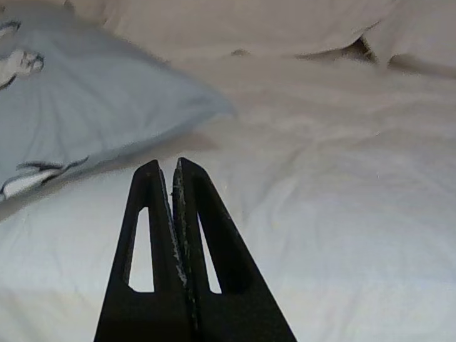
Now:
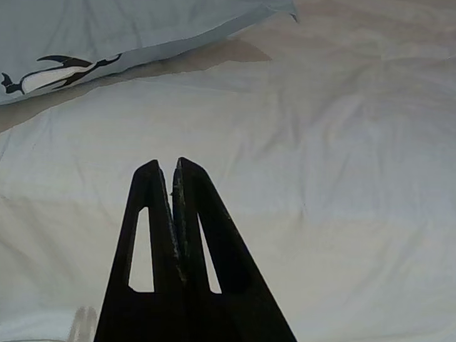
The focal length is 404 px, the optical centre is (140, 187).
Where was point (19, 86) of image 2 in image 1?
[1, 190]
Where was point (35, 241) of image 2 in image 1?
[18, 328]
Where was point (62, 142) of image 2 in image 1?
[40, 236]
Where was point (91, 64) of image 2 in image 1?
[63, 166]
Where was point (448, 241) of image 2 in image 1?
[382, 300]
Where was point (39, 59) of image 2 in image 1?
[18, 165]
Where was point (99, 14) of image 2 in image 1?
[69, 125]
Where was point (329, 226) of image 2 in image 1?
[279, 296]
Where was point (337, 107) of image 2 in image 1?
[278, 189]
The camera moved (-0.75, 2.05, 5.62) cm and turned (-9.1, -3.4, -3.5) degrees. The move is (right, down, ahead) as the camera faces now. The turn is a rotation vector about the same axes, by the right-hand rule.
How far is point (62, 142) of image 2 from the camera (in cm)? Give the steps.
Same point in image 1: (40, 236)
Lens distortion: small
Without the rotation = (40, 236) rotated by (9.1, 3.4, 3.5) degrees = (65, 166)
Shift in y = 166 - 142 = 24 px
Pixels from centre = 166 - 187 = -21 px
Depth = (focal length * move down - pixels from centre * move ahead) / shift = (404 * 2.05 - (-21) * 5.62) / 24 = (828.2 - (-118.02)) / 24 = 946.22 / 24 = 39.4 cm
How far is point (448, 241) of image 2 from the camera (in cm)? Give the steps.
Same point in image 1: (382, 300)
Lens distortion: too large to triangulate
Depth by eye ≈ 36.5 cm
